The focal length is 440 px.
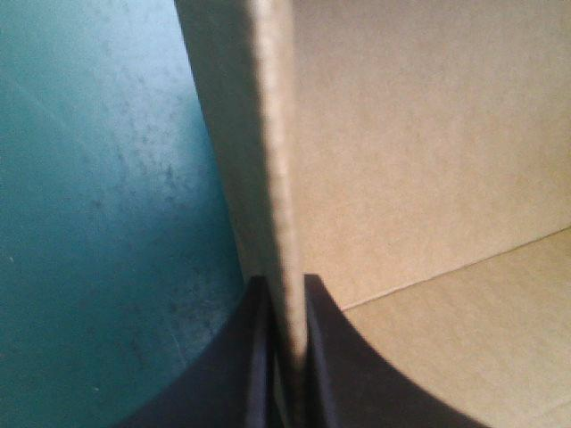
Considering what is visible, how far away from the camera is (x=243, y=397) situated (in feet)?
0.214

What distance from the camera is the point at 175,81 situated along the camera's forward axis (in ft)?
0.781

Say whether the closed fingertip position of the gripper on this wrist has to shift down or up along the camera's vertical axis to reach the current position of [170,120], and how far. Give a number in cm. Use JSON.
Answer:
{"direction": "up", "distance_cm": 7.0}

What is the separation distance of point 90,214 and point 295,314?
0.168m

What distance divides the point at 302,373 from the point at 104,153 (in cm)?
17.3

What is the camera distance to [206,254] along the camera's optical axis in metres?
0.239

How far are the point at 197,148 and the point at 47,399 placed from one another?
145mm

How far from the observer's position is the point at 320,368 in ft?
0.243

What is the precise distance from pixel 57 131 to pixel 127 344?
11.4 centimetres

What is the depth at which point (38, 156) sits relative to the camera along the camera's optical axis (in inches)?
8.71

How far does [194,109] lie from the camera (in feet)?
0.787

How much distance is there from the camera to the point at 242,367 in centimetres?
7.5

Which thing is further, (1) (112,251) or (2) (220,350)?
(1) (112,251)

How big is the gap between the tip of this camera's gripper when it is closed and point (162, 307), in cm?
13.3

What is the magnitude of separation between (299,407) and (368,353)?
0.032 m

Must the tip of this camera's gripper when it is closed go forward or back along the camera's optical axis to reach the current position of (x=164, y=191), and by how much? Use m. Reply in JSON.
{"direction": "forward", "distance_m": 0.115}

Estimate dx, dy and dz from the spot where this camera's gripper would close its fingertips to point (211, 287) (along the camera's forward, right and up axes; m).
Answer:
(0.119, -0.039, -0.020)

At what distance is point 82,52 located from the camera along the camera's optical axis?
228 mm

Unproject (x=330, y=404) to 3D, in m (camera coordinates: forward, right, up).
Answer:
(0.063, 0.007, -0.030)

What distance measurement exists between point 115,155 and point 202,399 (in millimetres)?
187

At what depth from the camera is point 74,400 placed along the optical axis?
0.222 meters

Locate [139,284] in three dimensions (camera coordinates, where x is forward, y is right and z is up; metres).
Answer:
(0.230, -0.074, -0.048)

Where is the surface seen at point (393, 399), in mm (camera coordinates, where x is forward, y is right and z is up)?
(64, 16, -30)

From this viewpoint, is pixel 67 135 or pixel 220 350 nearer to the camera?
pixel 220 350
